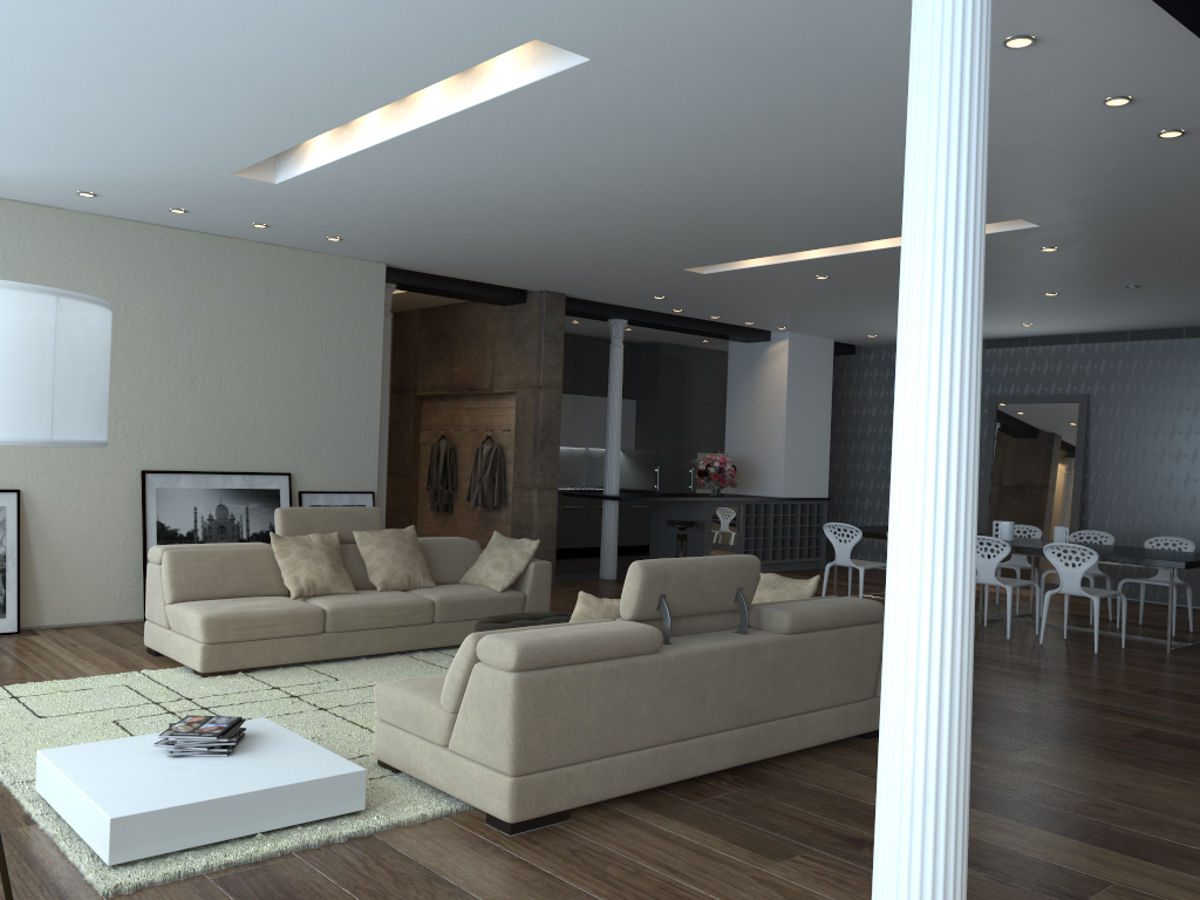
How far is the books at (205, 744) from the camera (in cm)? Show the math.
Edge pixels: (154, 743), (245, 731)
Physical span: about 36.2 cm
Span in pixels = sqrt((245 - 154)^2 + (743 - 731)^2) = 92 px
Focal length: about 1040 px
Distance = focal length * physical span / span in pixels = 1040 * 36.2 / 92 = 409.2 cm
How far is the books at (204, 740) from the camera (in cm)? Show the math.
Edge pixels: (165, 742), (245, 730)
Physical span: about 31.6 cm
Span in pixels = sqrt((245 - 165)^2 + (742 - 730)^2) = 81 px
Distance = focal length * physical span / span in pixels = 1040 * 31.6 / 81 = 405.7 cm
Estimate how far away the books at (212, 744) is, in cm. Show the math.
Edge pixels: (169, 748), (244, 736)
Physical span: about 29.8 cm
Span in pixels = sqrt((244 - 169)^2 + (748 - 736)^2) = 76 px
Distance = focal length * physical span / span in pixels = 1040 * 29.8 / 76 = 407.8 cm
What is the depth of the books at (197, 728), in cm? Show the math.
Edge pixels: (160, 736), (244, 719)
Physical span: about 33.7 cm
Span in pixels = sqrt((244 - 160)^2 + (736 - 719)^2) = 86 px
Distance = focal length * physical span / span in pixels = 1040 * 33.7 / 86 = 407.5 cm
